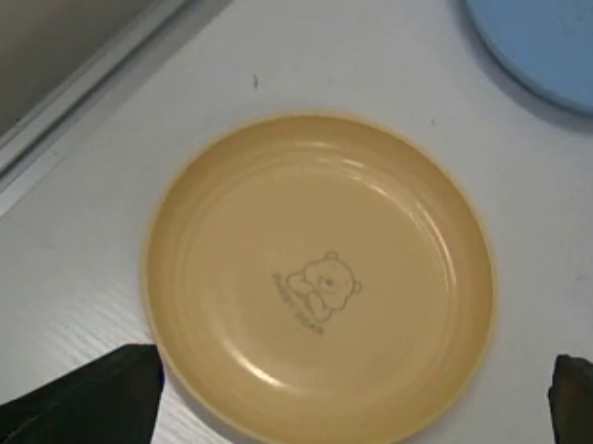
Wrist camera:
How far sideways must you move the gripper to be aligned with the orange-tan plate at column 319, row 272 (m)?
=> Probably 0.03 m left.
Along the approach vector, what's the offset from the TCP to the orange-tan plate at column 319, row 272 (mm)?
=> Around 192 mm to go.
